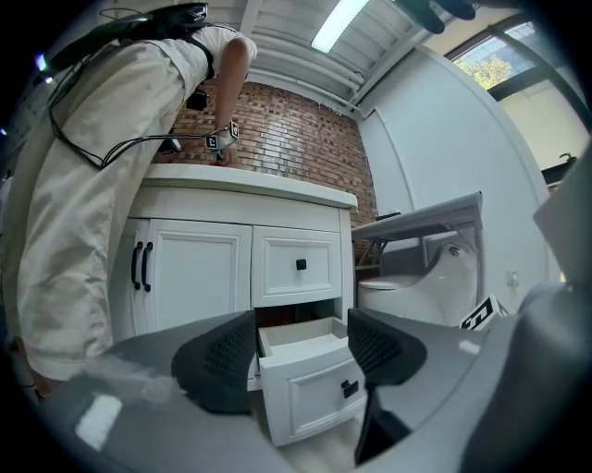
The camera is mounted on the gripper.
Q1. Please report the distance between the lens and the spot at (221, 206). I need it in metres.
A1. 0.348 metres

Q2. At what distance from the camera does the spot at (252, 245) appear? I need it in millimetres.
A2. 363 millimetres

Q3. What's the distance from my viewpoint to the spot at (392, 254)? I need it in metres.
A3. 1.002 metres

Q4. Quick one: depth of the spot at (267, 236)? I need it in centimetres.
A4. 38.1 centimetres

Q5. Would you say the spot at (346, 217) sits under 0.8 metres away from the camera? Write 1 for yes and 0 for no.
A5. 1

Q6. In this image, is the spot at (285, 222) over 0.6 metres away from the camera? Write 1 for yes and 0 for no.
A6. 0

